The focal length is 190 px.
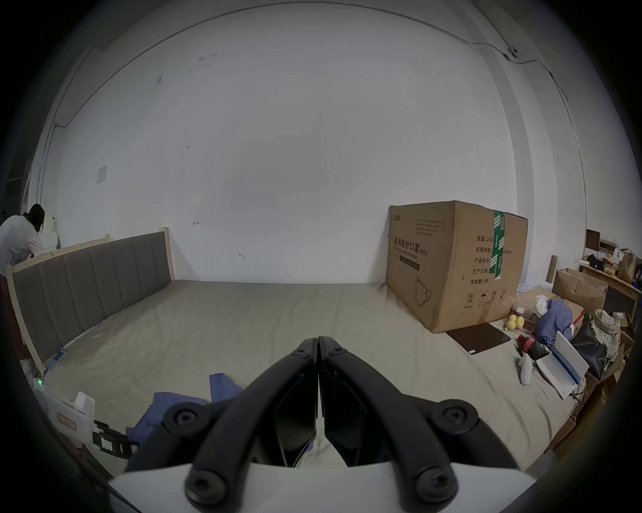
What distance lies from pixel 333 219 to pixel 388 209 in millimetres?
345

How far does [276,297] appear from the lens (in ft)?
3.047

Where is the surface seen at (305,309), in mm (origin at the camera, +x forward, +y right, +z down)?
(814, -70, 232)

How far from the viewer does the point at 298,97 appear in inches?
36.40

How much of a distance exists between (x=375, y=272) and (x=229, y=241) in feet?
3.098

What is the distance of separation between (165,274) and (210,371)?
996mm

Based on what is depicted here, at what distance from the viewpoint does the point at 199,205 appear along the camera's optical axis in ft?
3.419

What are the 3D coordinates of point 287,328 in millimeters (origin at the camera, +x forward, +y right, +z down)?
(664, -124, 264)

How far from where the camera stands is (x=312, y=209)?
3.568 feet

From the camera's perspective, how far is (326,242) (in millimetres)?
1131

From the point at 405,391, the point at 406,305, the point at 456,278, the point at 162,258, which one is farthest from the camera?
the point at 162,258

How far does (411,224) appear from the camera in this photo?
0.836 m

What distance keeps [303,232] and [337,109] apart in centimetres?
82.1

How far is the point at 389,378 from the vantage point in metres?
0.420

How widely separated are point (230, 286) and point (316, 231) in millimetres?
612

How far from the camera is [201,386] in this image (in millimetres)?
347

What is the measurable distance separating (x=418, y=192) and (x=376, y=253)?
49.4cm

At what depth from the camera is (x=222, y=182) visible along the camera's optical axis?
1022mm

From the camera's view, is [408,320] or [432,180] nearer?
[408,320]

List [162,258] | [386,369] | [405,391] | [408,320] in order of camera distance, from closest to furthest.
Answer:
[405,391]
[386,369]
[408,320]
[162,258]

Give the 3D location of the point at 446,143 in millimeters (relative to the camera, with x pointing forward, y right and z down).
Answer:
(1002, 890, -808)

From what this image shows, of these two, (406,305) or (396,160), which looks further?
(396,160)
